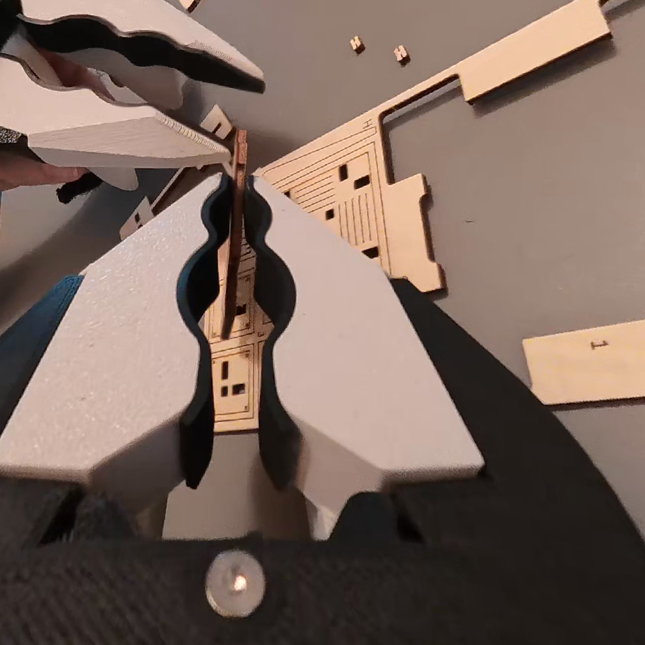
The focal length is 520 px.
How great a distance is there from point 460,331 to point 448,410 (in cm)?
1.7

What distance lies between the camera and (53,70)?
195 millimetres

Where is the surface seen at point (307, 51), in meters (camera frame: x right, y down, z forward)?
(-0.006, -0.110, 0.196)

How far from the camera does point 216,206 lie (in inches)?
4.53

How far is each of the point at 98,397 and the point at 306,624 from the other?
38 millimetres

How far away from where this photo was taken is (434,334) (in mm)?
89

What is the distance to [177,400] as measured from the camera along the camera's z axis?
73 millimetres

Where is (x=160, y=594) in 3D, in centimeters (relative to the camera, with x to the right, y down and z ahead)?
(-1.6, 2.5, 5.3)

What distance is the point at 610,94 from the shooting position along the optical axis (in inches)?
4.82

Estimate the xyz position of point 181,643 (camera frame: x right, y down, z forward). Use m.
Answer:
(-0.013, 0.028, 0.050)

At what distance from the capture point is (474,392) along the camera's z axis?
81mm

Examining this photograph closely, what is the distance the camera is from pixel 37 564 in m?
0.052

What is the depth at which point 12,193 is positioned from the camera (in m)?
0.408

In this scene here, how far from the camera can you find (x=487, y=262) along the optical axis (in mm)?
132
